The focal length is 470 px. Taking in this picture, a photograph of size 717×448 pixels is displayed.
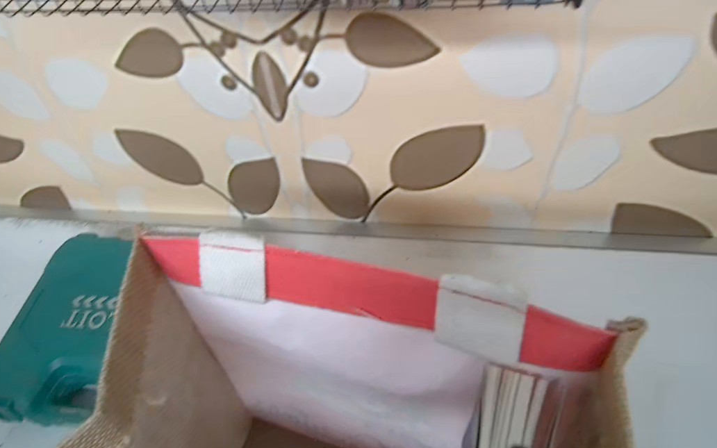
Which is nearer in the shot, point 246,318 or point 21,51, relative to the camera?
point 246,318

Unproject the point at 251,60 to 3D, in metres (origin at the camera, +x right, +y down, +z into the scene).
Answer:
(-0.107, -0.151, 0.450)

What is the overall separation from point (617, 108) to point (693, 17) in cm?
8.2

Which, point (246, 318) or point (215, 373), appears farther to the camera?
point (215, 373)

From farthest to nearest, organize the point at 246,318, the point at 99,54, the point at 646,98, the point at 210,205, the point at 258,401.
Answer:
the point at 210,205
the point at 99,54
the point at 646,98
the point at 258,401
the point at 246,318

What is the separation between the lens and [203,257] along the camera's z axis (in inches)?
9.77

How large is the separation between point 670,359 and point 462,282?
325 millimetres

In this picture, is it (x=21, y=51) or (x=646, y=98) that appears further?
(x=21, y=51)

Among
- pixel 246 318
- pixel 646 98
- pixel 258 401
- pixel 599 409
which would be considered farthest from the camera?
pixel 646 98

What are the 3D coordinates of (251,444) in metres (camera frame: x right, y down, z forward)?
(-0.095, 0.180, 0.403)

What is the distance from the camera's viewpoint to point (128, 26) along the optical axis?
0.438 meters

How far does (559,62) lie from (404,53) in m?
0.130

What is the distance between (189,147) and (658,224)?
1.698ft

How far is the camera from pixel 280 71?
1.483ft

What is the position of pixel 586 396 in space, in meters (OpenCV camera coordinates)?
(0.094, 0.067, 0.208)

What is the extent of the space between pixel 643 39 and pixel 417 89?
0.179 meters

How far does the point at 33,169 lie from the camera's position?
23.87 inches

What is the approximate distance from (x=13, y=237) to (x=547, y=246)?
695 millimetres

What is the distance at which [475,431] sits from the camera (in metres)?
0.221

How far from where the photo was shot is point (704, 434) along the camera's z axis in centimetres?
39.7

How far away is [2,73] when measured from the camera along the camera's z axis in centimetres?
49.9

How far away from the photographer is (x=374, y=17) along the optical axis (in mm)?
405

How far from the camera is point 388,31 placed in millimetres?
413
